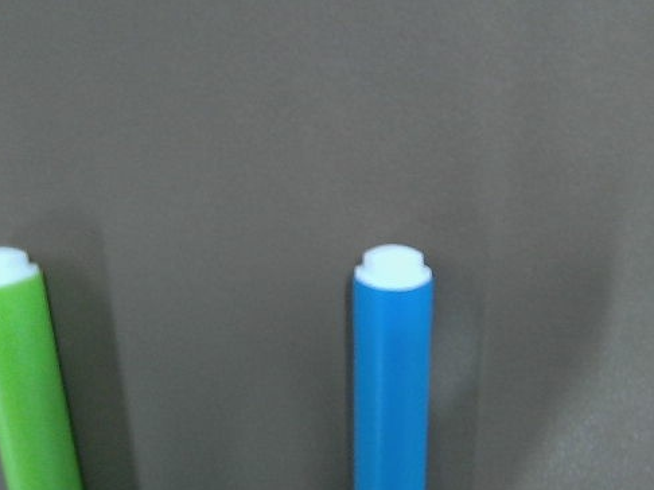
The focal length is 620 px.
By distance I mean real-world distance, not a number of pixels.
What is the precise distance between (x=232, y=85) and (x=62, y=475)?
9.6cm

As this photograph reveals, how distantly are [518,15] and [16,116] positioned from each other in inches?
4.13

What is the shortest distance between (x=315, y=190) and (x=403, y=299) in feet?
0.099

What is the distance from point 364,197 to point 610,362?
6.5 centimetres

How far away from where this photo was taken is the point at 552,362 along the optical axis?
13.6cm

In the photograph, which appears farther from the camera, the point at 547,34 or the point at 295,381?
the point at 295,381

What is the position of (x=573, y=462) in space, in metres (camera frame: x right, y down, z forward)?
(0.057, 0.050, 0.141)

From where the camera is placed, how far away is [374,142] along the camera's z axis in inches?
5.03

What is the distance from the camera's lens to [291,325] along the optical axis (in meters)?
0.139

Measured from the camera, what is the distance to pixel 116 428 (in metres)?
0.148

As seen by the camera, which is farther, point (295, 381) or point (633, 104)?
point (295, 381)

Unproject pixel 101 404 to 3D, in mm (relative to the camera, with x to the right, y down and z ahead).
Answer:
(-53, 38, 147)

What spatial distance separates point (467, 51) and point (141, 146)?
0.069 m

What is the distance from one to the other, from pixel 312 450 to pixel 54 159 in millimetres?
87

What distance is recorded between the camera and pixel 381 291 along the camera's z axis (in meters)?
0.120

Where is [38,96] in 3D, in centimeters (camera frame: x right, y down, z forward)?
(-6.1, -3.1, 13.1)

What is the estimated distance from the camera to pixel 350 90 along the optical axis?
0.412ft

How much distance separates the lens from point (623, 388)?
0.136 meters

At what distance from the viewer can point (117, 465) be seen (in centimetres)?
15.1

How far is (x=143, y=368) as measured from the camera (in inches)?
5.67
